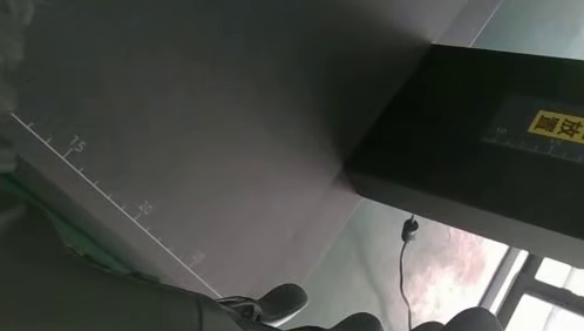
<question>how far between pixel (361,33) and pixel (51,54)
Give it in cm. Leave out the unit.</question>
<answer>21.4</answer>
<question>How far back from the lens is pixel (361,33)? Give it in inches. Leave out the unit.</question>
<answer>14.7</answer>
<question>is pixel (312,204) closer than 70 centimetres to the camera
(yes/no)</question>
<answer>Yes</answer>
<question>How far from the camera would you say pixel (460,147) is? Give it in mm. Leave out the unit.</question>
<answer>352</answer>
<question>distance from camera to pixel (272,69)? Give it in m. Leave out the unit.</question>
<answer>0.320</answer>
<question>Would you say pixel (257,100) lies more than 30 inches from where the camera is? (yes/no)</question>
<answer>No</answer>
